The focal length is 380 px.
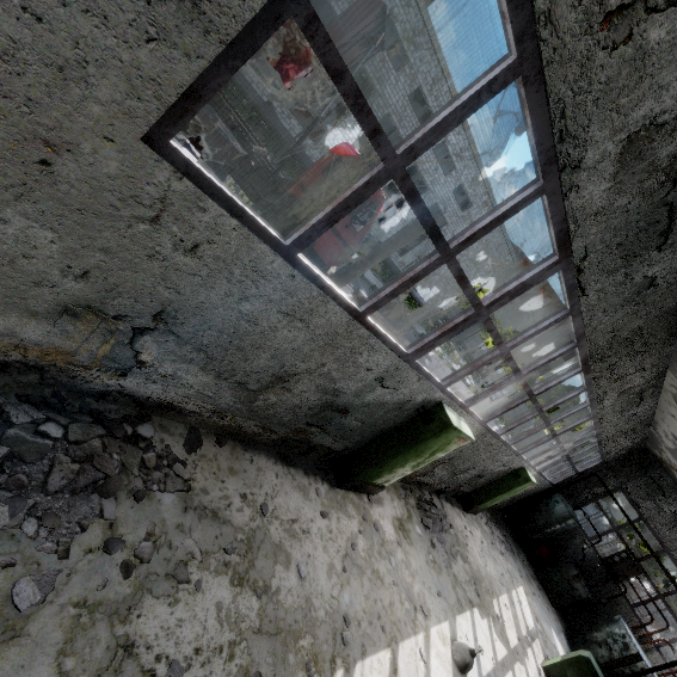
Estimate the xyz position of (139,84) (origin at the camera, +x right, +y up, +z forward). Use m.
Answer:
(-1.15, 1.47, 2.31)

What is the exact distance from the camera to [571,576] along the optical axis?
1535 cm

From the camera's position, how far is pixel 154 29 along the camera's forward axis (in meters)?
2.15

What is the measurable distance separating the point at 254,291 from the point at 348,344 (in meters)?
1.46

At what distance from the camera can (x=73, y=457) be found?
346 cm

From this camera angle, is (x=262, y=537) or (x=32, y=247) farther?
(x=262, y=537)

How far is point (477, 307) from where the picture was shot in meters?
4.95

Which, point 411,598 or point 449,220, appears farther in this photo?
point 449,220

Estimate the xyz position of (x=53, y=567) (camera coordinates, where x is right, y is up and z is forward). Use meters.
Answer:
(-2.24, -1.81, 3.06)

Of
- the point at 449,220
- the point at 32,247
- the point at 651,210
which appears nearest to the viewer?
the point at 32,247

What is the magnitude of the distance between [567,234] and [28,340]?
556cm

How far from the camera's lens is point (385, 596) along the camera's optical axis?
20.8 ft

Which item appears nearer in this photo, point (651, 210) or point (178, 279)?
point (178, 279)

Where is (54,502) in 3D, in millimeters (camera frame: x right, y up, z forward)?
(-2405, -1393, 3316)

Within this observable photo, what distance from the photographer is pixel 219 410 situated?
4978 millimetres

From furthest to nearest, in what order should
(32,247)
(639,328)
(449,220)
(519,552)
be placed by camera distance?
(449,220) → (519,552) → (639,328) → (32,247)

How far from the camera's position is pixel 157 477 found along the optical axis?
4.23 metres

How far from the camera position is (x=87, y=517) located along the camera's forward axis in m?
3.45

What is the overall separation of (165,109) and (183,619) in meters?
4.23

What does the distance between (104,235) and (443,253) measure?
3064mm

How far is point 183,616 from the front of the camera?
3604 mm

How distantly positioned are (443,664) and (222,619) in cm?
501

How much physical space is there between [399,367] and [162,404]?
308 cm
